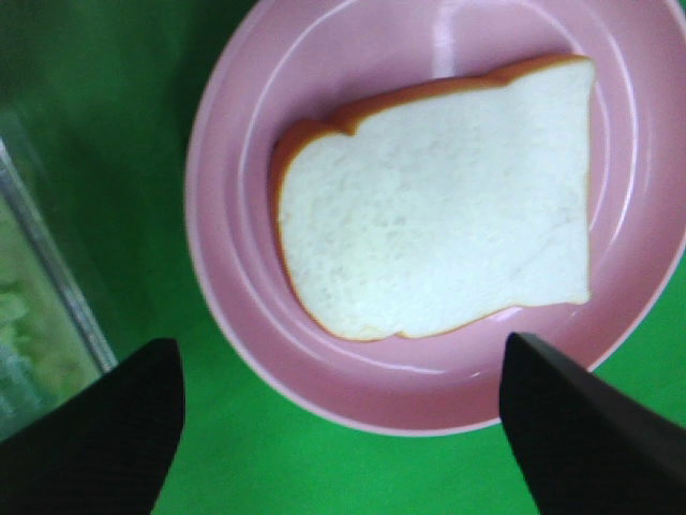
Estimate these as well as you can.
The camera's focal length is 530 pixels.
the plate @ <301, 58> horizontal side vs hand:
Left.
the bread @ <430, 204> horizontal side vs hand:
Right.
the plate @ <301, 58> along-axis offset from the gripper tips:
9.0 cm.
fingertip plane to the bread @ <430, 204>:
8.9 cm.
